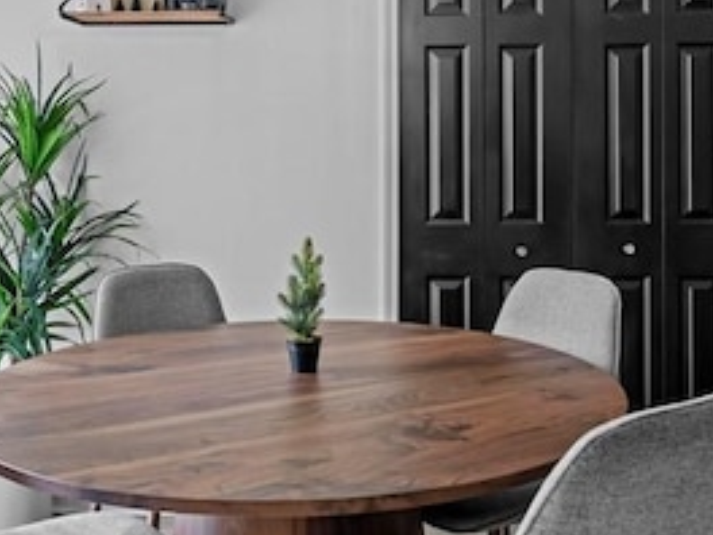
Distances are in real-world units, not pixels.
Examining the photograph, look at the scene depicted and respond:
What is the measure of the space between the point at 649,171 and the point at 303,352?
203 centimetres

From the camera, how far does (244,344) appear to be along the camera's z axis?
238cm

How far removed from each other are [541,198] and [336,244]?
75cm

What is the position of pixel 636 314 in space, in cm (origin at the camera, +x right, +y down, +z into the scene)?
(97, 16, 371)

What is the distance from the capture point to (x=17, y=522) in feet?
10.9

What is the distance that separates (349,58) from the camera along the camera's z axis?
3.75 metres

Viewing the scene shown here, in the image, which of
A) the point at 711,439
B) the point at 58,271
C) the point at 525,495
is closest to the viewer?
the point at 711,439

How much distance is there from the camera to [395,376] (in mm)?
2037

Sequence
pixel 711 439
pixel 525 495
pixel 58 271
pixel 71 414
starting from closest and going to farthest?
pixel 711 439, pixel 71 414, pixel 525 495, pixel 58 271

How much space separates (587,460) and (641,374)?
8.90 ft

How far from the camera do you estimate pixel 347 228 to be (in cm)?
380

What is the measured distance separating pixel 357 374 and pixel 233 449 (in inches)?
23.6

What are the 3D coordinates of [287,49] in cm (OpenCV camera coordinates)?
(-25, -79, 377)

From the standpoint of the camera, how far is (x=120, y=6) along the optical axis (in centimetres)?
368

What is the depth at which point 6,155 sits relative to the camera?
3503 millimetres

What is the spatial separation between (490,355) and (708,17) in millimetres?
1954

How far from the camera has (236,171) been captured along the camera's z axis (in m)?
3.81

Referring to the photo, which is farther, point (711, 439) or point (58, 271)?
point (58, 271)

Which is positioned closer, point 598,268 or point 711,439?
point 711,439

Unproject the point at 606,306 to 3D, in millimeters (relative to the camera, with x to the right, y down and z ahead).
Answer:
(590, 90, 2516)

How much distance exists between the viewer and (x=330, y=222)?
3.81 metres

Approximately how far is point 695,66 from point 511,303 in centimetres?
134

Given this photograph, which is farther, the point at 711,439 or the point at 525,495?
the point at 525,495
